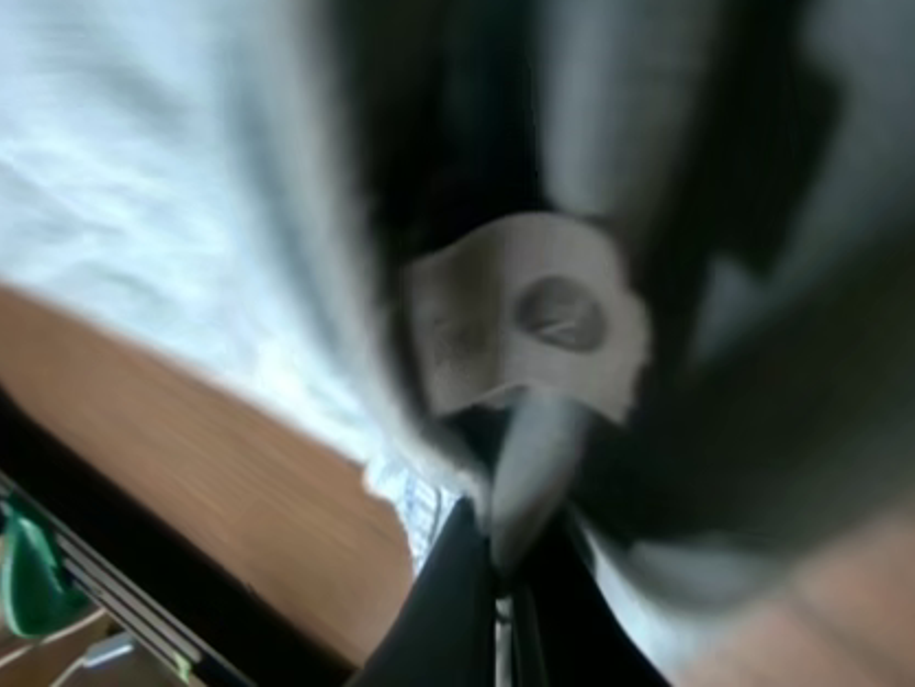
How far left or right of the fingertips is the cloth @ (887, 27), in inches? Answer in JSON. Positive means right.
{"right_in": 1.5}
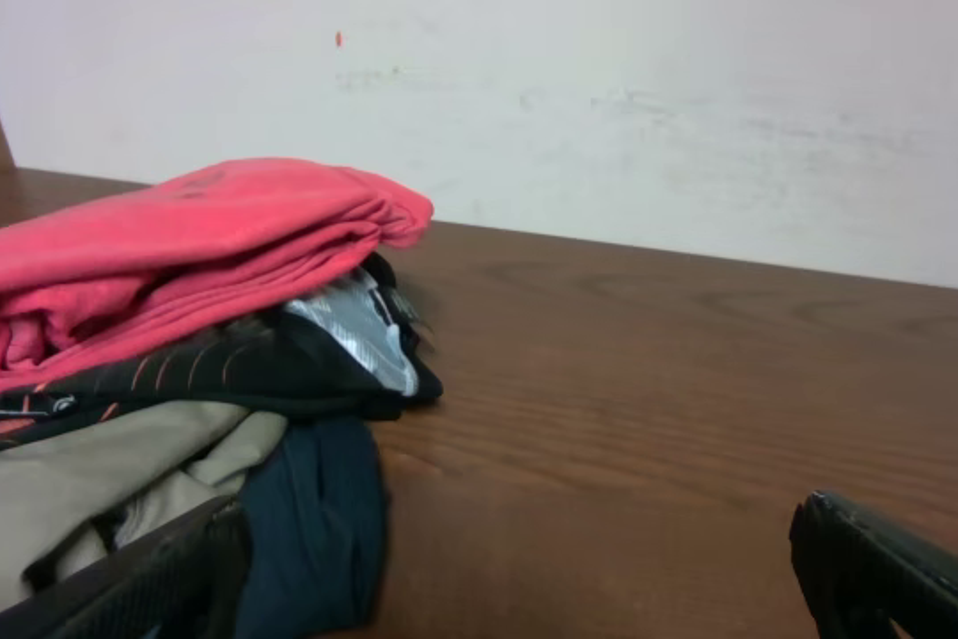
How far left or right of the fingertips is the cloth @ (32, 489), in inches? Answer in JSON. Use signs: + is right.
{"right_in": -6.4}
